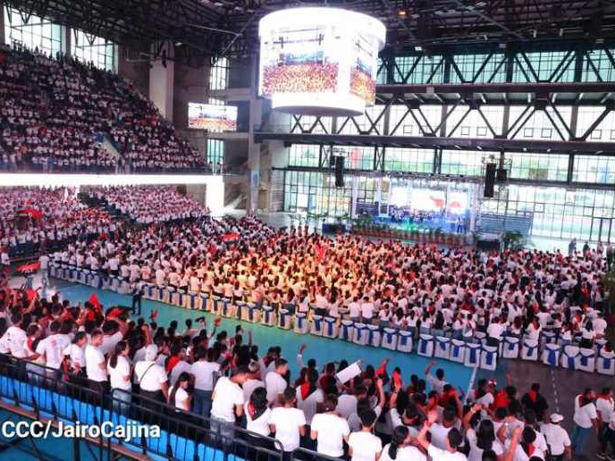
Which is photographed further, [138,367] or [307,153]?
[307,153]

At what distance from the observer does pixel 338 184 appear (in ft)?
102

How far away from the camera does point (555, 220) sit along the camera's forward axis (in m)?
34.0

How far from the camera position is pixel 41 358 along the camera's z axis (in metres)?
7.27

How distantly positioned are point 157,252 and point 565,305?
536 inches

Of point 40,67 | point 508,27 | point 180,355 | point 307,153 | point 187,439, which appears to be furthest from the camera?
point 307,153

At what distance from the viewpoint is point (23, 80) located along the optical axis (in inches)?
1180

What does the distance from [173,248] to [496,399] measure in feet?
46.2

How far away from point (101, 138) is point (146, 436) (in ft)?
89.2

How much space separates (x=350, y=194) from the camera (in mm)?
39671

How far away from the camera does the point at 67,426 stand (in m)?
6.55

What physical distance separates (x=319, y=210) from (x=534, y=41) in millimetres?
19569

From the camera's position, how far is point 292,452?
5.46 m

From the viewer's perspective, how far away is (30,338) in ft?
24.3

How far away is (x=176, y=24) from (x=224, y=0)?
125 inches

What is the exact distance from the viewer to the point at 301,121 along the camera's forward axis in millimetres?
38886

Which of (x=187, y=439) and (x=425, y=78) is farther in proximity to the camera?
(x=425, y=78)

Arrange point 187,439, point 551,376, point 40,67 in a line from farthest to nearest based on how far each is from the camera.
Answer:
point 40,67
point 551,376
point 187,439

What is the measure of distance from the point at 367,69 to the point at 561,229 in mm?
24821

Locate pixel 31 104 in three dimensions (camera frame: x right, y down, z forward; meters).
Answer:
(-15.63, -7.12, 28.68)

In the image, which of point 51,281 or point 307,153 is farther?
point 307,153

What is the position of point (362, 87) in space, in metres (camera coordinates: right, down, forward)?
(1.64, -4.27, 14.91)

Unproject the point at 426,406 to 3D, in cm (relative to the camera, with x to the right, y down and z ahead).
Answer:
(166, 246, 695)
